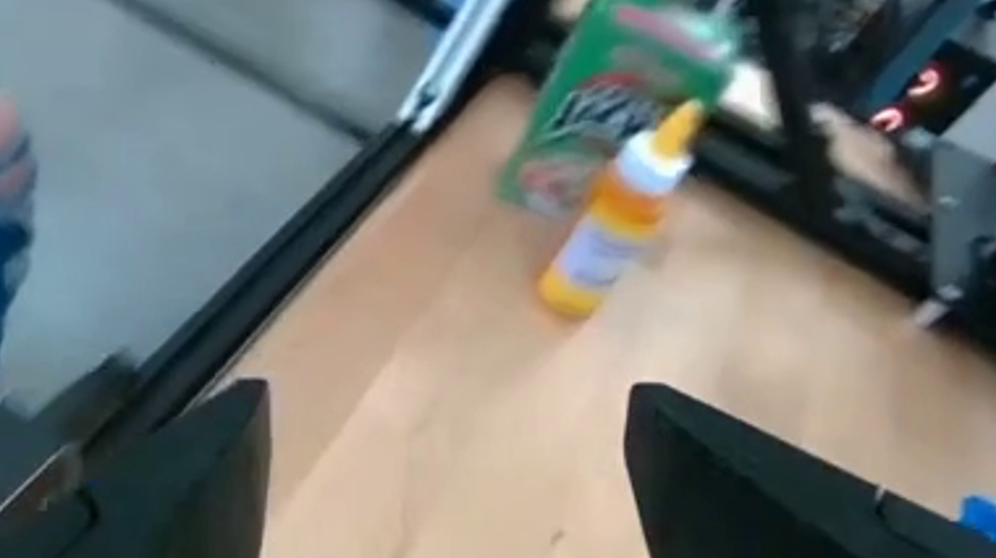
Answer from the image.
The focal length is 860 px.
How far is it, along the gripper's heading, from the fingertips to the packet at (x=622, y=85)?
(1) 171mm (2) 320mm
2
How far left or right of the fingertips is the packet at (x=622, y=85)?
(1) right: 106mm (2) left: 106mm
1
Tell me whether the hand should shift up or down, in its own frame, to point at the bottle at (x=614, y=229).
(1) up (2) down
2
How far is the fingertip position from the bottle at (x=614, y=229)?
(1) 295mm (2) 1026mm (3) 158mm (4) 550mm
1
